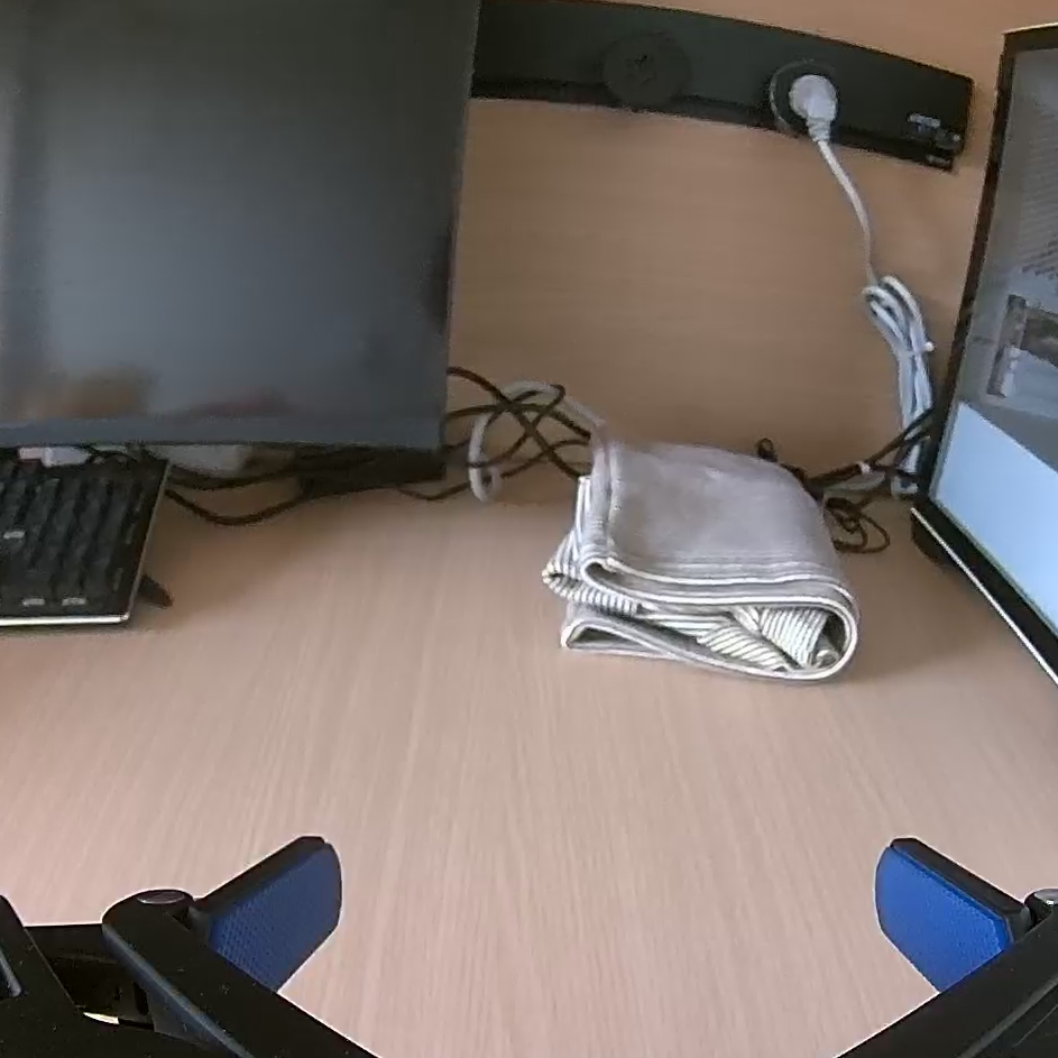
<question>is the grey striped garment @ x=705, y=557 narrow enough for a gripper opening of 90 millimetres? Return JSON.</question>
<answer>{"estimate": false}</answer>
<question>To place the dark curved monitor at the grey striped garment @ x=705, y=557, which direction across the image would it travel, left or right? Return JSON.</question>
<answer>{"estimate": "right"}</answer>
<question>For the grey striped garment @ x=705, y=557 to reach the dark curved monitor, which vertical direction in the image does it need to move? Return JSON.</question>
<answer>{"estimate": "up"}</answer>
